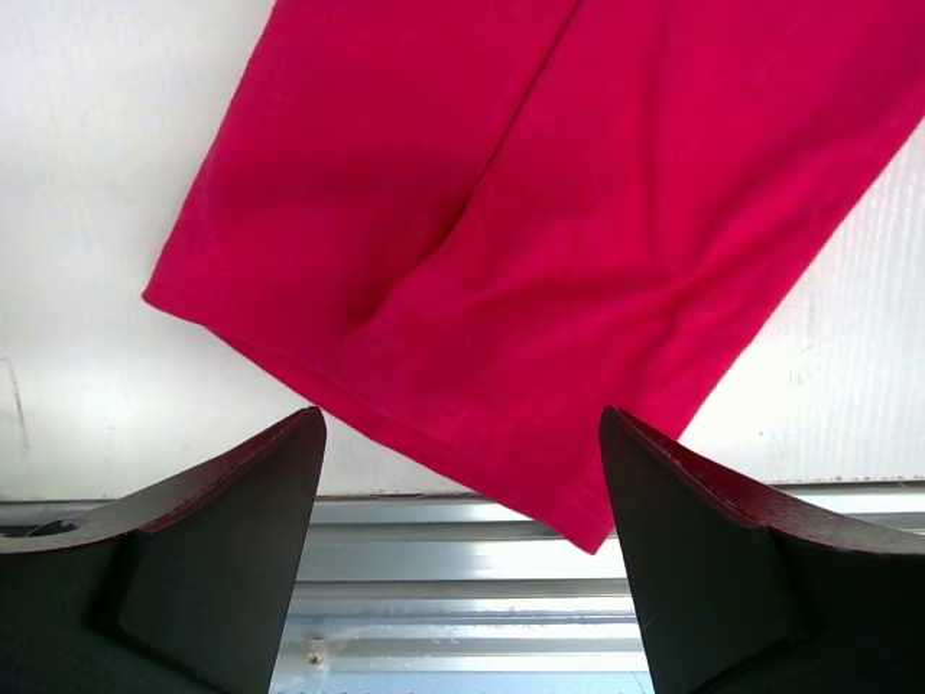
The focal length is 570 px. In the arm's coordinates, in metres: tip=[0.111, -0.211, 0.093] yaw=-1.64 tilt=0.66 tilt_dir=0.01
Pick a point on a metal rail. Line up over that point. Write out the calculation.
Metal rail: at (434, 513)
Spot straight below the gripper: (463, 354)
Gap right in the picture ≈ -0.014 m
Gap up in the picture ≈ -0.077 m
Picture right, in the arm's axes = (cos(yaw), sin(yaw)) = (cos(-1.64), sin(-1.64)) = (-0.069, -0.998)
Picture up, in the arm's axes = (-sin(yaw), cos(yaw)) = (0.998, -0.069)
Move = gap right × picture right + gap up × picture up = -0.014 × (-0.069, -0.998) + (-0.077) × (0.998, -0.069) = (-0.076, 0.019) m
Target = tip + move = (0.111, -0.211) + (-0.076, 0.019) = (0.035, -0.192) m
Length of the move = √((-0.076)² + 0.019²) = 0.078 m
Lined up before the move (within 0.02 m)? 0.078 ≥ 0.02, so no
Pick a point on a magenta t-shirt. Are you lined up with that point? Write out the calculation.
Magenta t-shirt: at (477, 188)
Spot straight below the gripper: (463, 354)
Gap right in the picture ≈ 0.006 m
Gap up in the picture ≈ 0.065 m
Picture right, in the arm's axes = (cos(yaw), sin(yaw)) = (cos(-1.64), sin(-1.64)) = (-0.069, -0.998)
Picture up, in the arm's axes = (-sin(yaw), cos(yaw)) = (0.998, -0.069)
Move = gap right × picture right + gap up × picture up = 0.006 × (-0.069, -0.998) + 0.065 × (0.998, -0.069) = (0.064, -0.010) m
Target = tip + move = (0.111, -0.211) + (0.064, -0.010) = (0.175, -0.221) m
Length of the move = √(0.064² + (-0.010)²) = 0.065 m
Lined up (within 0.02 m)? 0.065 ≥ 0.02, so no
